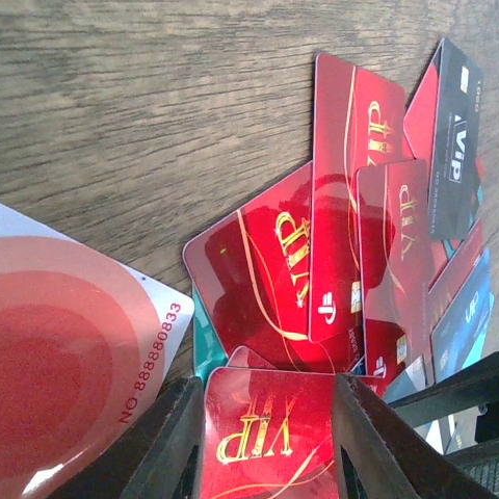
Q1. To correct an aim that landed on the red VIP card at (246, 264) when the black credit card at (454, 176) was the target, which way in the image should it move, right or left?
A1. right

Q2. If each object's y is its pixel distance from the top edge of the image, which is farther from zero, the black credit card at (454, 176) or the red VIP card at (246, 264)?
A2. the red VIP card

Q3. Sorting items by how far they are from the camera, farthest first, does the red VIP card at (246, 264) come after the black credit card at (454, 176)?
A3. yes

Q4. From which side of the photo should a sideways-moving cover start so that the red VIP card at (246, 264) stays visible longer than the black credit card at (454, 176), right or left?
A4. right

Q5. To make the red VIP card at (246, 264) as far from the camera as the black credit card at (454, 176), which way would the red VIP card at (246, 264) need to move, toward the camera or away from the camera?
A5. away from the camera

